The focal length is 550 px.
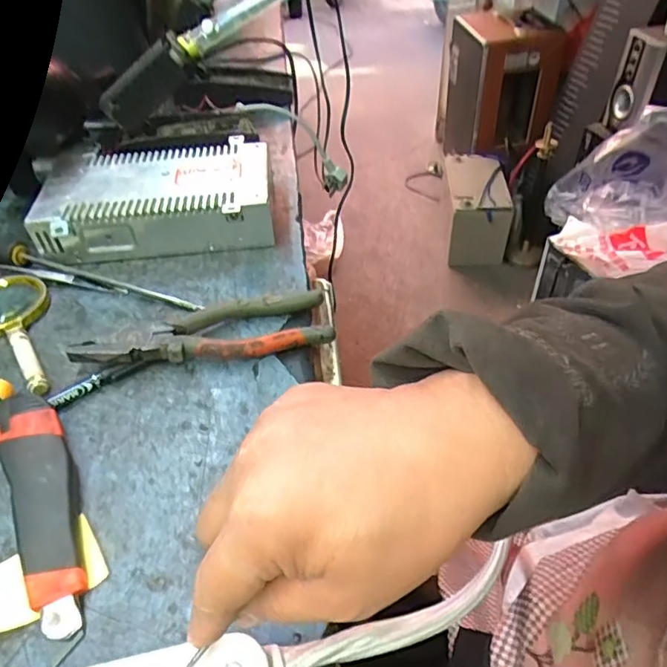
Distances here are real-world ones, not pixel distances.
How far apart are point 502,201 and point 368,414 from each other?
1534 millimetres

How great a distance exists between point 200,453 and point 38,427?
104 millimetres

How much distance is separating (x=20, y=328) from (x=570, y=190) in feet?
4.737

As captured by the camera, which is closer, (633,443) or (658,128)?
(633,443)

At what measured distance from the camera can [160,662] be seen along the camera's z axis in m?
0.244

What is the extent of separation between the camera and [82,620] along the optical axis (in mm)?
293

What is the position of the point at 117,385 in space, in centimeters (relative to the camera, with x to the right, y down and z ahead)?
(-16.2, 3.9, 41.1)

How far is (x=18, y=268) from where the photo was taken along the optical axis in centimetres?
49.4

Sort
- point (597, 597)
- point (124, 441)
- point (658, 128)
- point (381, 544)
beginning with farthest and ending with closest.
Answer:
point (658, 128) > point (124, 441) > point (597, 597) > point (381, 544)

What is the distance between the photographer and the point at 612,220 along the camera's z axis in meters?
1.314

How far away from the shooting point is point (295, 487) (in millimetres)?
199

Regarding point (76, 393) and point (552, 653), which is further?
point (76, 393)

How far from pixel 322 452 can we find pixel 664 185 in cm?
151.0

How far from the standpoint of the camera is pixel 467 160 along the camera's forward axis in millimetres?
1818

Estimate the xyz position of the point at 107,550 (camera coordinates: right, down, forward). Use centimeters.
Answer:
(-13.3, 12.7, 32.1)

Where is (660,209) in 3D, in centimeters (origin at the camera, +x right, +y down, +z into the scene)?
(77.1, -29.3, 129.0)

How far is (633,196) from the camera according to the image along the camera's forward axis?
1349 mm

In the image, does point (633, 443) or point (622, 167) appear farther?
point (622, 167)

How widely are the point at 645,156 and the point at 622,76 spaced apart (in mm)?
328

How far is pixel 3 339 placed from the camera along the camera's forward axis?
445 mm

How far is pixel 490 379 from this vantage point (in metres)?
0.213

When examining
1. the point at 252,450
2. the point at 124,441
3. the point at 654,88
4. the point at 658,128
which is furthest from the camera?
the point at 654,88

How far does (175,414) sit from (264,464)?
0.663ft
